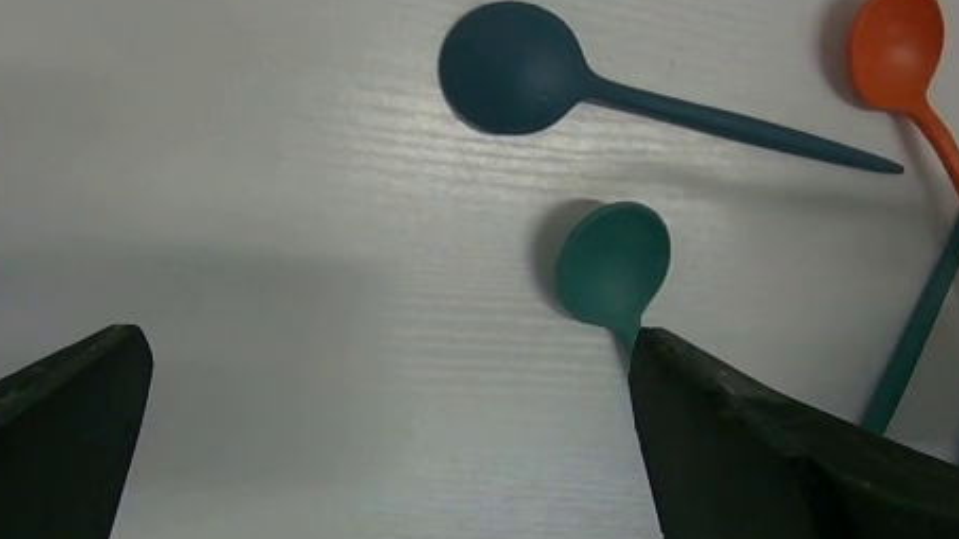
Seen from the reverse side of a transparent slide of this photo, which side of the blue handle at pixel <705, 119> is the dark blue spoon at pixel <512, 62> on: left or right?
right
Do you agree or disagree: the gripper isn't to the left of the blue handle in the wrist camera image.
disagree
If you slide a card upward over the picture from the bottom, which of the dark blue spoon at pixel <512, 62> or the teal spoon at pixel <612, 268> disappears later?
the dark blue spoon
With pixel x growing to the right, is the x of the red-orange spoon at pixel <900, 24> minus the x of the dark blue spoon at pixel <512, 62> positive or negative?
positive
Of the red-orange spoon at pixel <900, 24> and the teal spoon at pixel <612, 268>, how many sit further left in the photo than the teal spoon at pixel <612, 268>: one or none?
none
